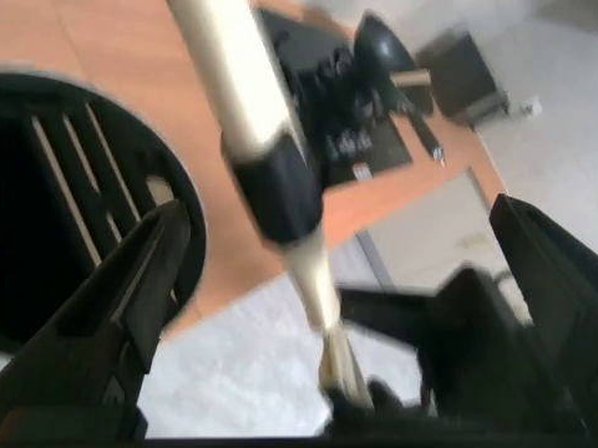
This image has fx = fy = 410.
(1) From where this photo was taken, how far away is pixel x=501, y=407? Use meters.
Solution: Roughly 0.148 m.
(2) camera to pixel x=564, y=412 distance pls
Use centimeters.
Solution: Roughly 13.4 cm.
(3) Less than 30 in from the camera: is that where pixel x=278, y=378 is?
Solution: No.
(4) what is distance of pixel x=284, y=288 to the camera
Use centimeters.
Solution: Roughly 183.5 cm.
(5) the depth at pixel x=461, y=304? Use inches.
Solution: Roughly 7.2 in.
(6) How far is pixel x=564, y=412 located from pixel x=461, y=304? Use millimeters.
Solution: Roughly 60 mm.
